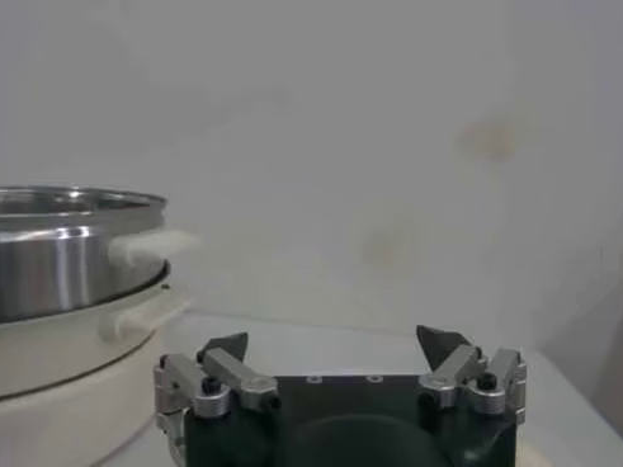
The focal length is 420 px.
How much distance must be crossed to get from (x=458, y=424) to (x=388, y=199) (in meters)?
0.541

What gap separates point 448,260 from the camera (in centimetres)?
66.2

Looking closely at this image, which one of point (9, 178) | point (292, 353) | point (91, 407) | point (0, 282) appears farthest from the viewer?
point (9, 178)

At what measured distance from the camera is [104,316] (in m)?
0.341

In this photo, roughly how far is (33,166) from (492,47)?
31.04 inches

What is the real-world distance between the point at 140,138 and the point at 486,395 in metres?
0.703

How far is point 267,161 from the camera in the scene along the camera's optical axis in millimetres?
682

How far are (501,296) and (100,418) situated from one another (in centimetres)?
57.4

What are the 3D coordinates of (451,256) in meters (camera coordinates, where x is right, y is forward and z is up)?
(0.221, 0.660, -0.037)

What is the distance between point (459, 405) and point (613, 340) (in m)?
0.663

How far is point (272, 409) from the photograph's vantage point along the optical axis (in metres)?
0.146

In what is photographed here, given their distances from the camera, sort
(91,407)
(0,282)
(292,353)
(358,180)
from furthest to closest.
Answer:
(358,180), (292,353), (91,407), (0,282)

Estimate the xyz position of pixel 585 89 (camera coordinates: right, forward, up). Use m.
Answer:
(0.399, 0.602, 0.209)

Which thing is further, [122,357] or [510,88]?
[510,88]

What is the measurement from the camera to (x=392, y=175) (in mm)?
654

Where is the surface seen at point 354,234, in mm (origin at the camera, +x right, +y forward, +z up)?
(70, 674, -1)

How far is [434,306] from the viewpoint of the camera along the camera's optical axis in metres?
0.675

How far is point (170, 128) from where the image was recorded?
70.2cm

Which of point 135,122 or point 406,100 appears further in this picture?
point 135,122

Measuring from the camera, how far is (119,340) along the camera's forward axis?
1.176 ft

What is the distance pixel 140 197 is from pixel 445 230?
0.445 meters

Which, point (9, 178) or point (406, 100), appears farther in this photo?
point (9, 178)

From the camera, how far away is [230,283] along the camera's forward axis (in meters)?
0.712
